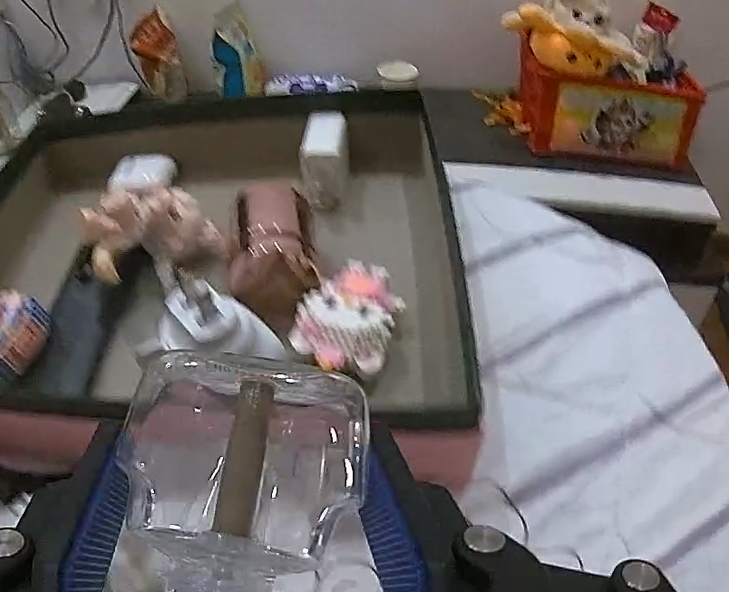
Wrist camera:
- From this vantage point, how far off is point (657, 146)? (in cm) Leave out the unit.
= 89.8
- From this vantage point, how far off is point (303, 18)? (in cm) Leave out the unit.
= 103.5
- From this vantage point, how far off is point (68, 57)? (in cm) Leave out the unit.
= 108.0
- From this vantage point, how far off is point (347, 364)? (in cm) Leave out the unit.
= 24.3
- From this vantage point, how far off is point (240, 147)? (in cm) Leave out the unit.
= 36.3
- From this vantage point, how far off is point (53, 281)? (in cm) Leave out the unit.
= 30.5
- What distance is there between point (191, 408) and point (657, 146)? (in cm) Leave out the unit.
= 101.9
